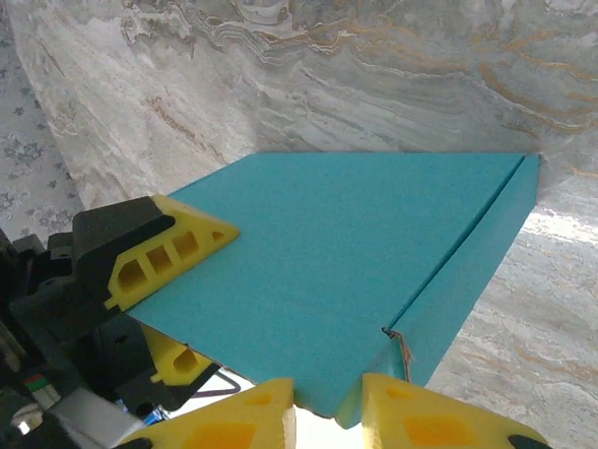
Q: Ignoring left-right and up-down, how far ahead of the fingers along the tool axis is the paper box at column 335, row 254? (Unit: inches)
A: about 2.3 inches
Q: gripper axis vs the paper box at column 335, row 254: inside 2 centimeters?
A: yes
